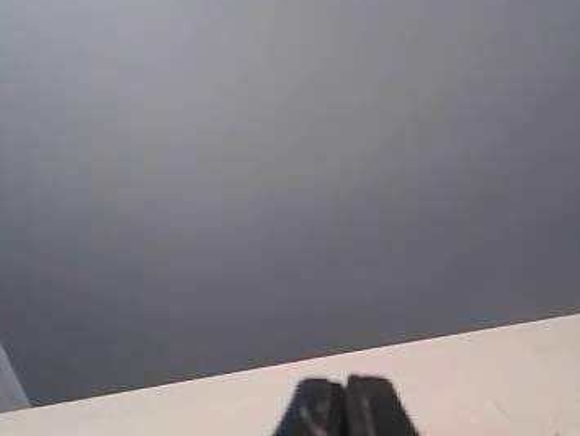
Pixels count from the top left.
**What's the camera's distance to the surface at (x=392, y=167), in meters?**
About 0.747 meters

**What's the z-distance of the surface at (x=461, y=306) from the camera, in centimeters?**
About 79.6 centimeters

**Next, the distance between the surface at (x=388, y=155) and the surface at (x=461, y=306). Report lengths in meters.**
About 0.175 meters

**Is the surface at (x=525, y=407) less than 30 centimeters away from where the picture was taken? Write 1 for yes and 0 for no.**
0

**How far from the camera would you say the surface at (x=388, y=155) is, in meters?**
About 0.743 meters

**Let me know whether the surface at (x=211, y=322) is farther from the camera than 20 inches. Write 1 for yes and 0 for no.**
1

